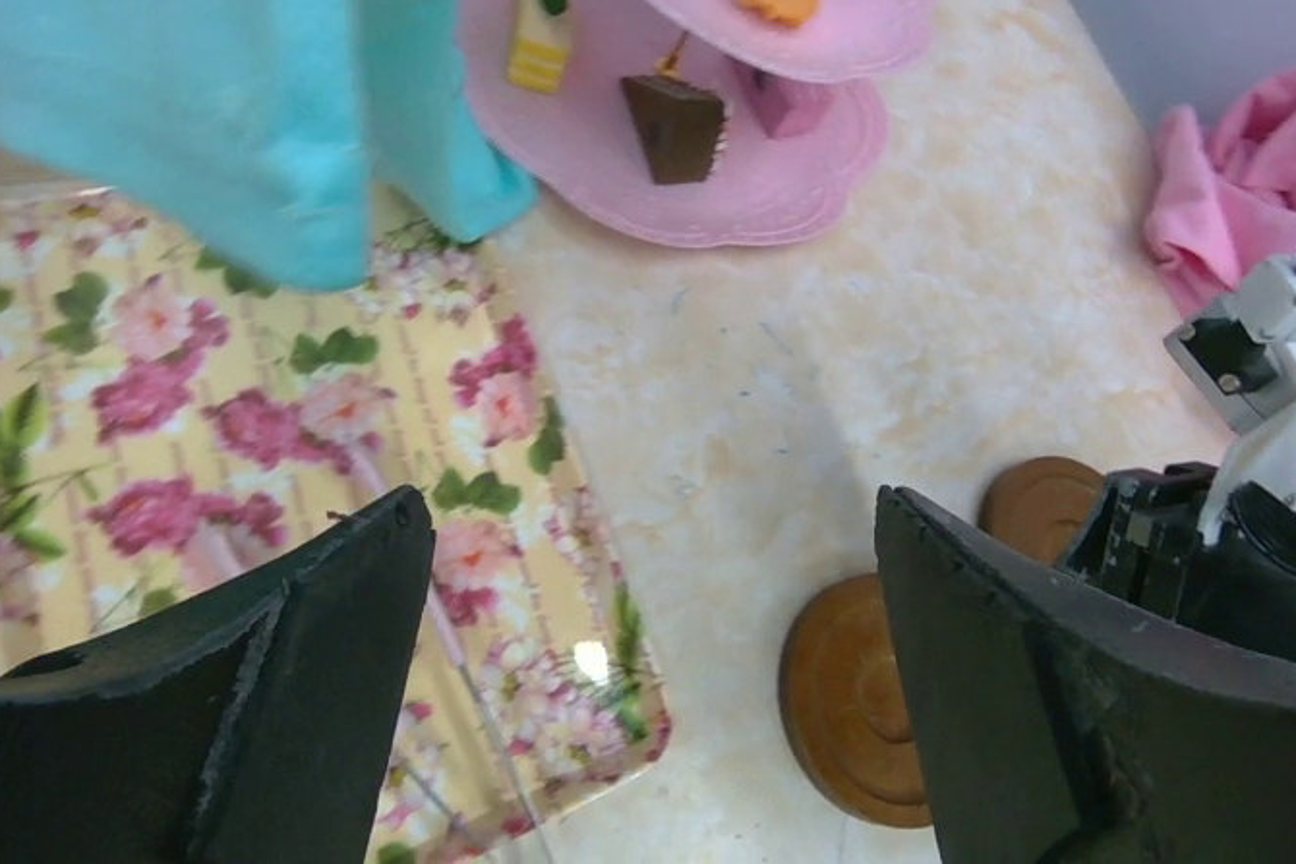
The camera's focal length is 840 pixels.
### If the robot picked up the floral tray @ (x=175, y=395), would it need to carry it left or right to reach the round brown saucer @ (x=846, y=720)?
right

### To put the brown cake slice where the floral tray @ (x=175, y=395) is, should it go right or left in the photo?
left

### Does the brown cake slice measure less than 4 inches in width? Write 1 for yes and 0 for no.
1

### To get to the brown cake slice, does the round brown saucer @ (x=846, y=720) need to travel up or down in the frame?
up

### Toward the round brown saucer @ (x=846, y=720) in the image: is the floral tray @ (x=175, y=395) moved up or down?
down

